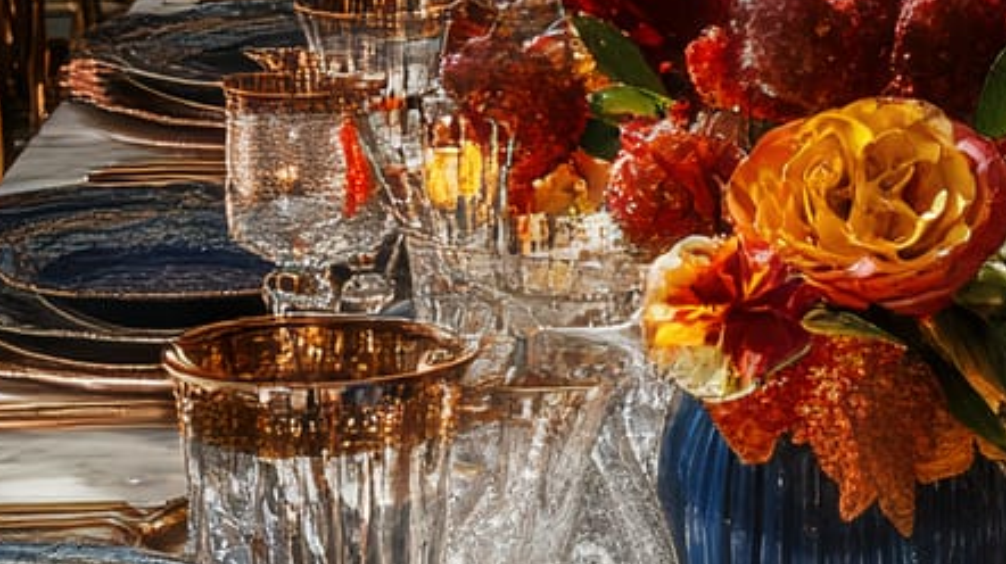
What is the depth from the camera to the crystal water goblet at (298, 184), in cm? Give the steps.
Edges: (289, 54), (316, 314)
Actual size across the view ≈ 13.3 cm
Apparent size = √((316 - 289)² + (314 - 54)²) = 261 px
Focal length ≈ 3800 px
Distance from the camera = focal length · actual size / apparent size = 3800 · 13.3 / 261 = 193.6 cm
